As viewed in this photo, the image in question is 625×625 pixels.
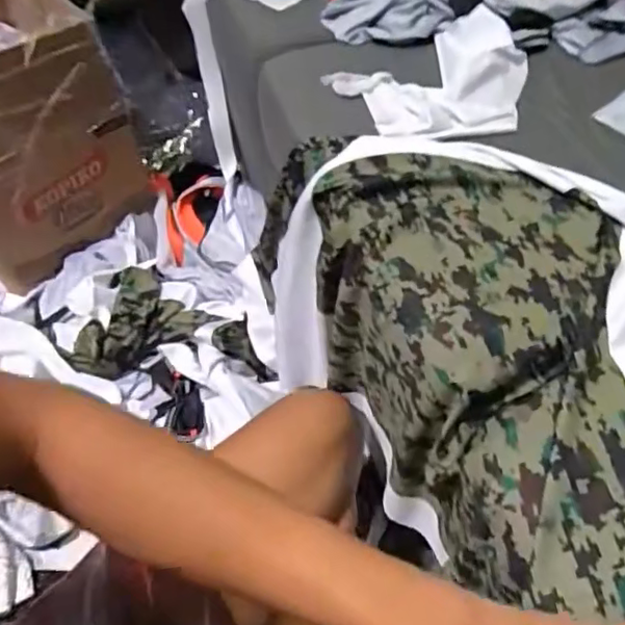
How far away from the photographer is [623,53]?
728mm

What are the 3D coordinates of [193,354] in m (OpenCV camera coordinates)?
(-0.152, 0.053, 0.843)

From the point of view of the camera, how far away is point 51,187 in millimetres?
943

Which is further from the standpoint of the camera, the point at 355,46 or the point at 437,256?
the point at 355,46

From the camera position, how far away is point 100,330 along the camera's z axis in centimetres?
88.0

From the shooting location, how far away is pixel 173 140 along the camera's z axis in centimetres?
116.2

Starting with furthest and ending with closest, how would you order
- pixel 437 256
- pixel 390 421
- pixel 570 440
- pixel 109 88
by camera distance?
pixel 109 88, pixel 390 421, pixel 437 256, pixel 570 440

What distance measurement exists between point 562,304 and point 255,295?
0.501 m

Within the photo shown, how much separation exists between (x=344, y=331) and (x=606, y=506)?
299mm

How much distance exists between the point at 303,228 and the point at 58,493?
0.401 metres

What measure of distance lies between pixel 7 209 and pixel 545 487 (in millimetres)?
778

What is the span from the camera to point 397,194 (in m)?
0.566

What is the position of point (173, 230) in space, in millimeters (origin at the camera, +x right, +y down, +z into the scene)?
(-228, -141, 1058)

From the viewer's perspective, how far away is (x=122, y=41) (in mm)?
1234

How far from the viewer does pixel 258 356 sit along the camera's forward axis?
32.20 inches

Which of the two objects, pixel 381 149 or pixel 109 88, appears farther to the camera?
pixel 109 88

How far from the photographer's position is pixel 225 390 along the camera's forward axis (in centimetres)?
82.7

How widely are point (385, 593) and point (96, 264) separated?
808mm

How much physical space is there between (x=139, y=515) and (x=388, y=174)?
0.380 m

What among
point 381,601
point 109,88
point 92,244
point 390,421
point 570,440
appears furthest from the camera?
point 92,244

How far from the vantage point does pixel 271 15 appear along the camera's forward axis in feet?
2.784

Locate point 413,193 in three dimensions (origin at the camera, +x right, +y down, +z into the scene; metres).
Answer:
(0.098, -0.114, 0.567)
